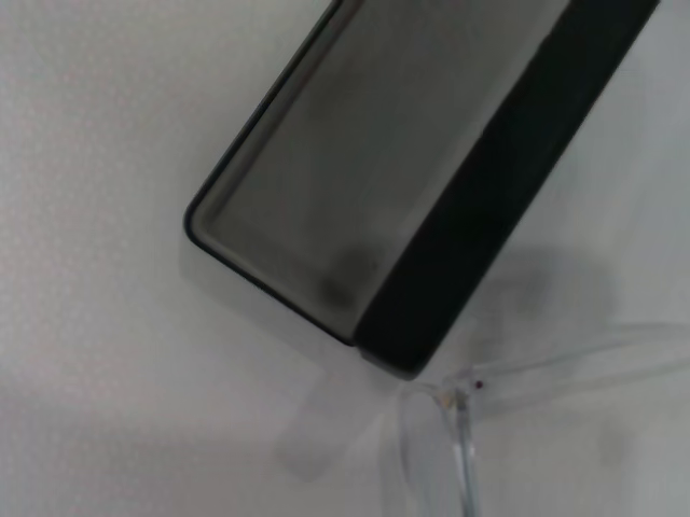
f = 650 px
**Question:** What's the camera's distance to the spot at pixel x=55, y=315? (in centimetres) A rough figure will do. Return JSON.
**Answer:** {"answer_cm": 20}

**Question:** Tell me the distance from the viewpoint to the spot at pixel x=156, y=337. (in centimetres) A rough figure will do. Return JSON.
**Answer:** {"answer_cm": 21}

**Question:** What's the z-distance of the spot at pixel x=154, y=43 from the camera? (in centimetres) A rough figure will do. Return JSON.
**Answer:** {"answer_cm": 20}

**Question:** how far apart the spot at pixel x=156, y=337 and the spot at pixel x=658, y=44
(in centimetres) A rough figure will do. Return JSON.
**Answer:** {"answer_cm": 22}

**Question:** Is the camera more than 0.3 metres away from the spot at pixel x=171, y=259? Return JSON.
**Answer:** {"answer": false}

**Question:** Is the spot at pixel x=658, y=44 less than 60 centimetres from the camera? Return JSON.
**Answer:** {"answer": true}

